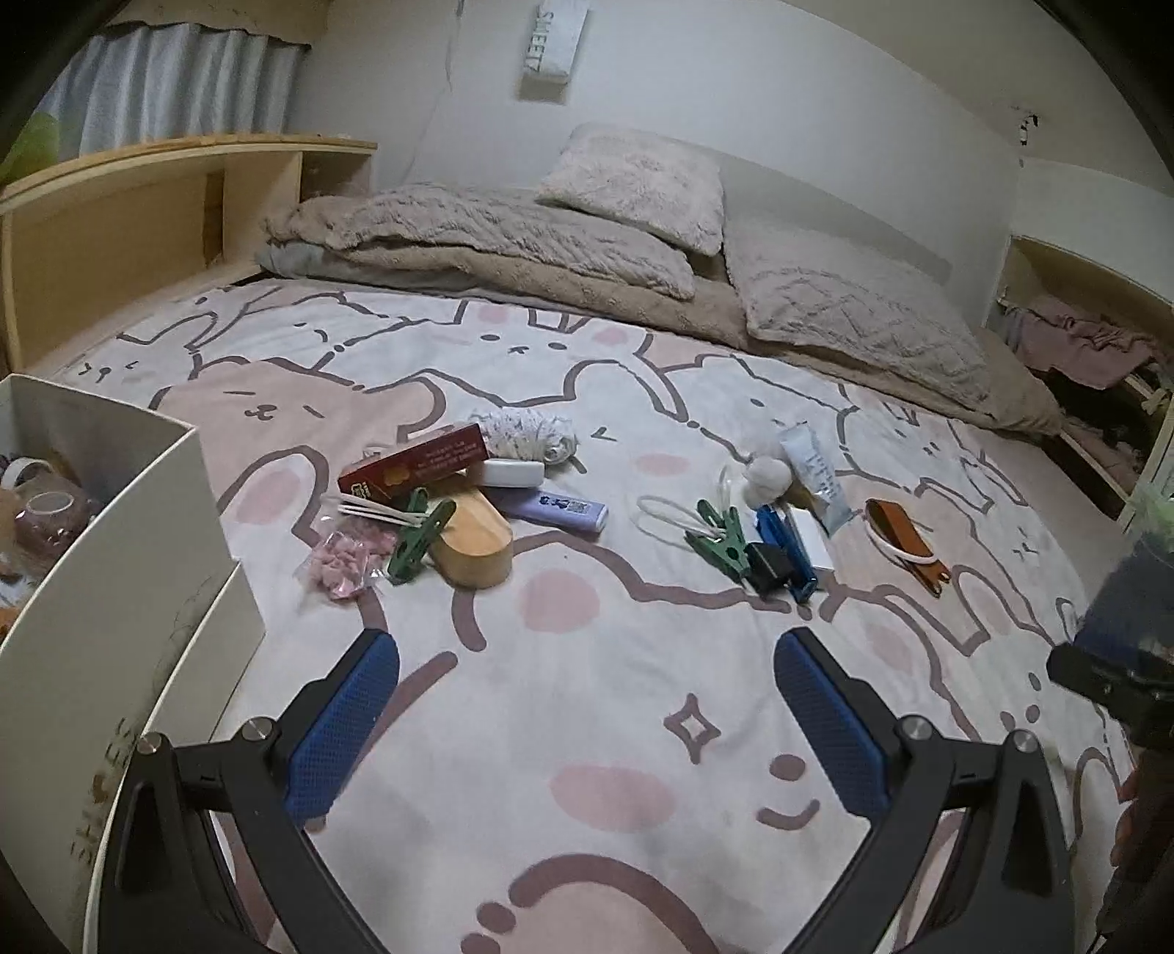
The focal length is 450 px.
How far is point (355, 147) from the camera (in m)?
0.767
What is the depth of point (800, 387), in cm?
59.0
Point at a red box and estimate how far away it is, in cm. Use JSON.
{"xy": [442, 452], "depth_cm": 24.7}
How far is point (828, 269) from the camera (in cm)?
72.7
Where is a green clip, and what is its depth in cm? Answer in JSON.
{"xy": [413, 544], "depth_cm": 22.5}
